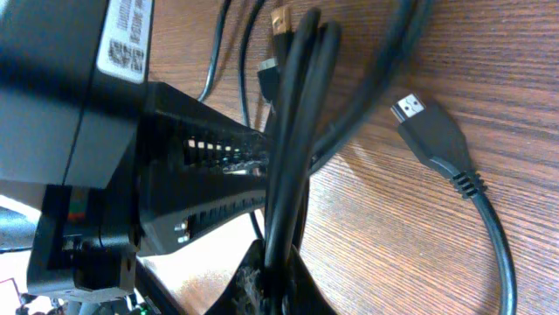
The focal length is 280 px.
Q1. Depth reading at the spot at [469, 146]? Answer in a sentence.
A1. Measured from the camera, the spot at [469, 146] is 5.0 in away.

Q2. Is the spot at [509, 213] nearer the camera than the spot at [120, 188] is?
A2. no

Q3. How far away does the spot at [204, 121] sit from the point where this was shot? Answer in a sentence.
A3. The camera is separated from the spot at [204, 121] by 5.2 in.

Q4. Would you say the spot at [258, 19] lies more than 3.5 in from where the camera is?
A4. yes

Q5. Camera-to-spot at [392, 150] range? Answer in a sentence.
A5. The range from the camera to the spot at [392, 150] is 6.0 in.

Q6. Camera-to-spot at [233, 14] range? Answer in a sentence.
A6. Measured from the camera, the spot at [233, 14] is 8.7 in away.

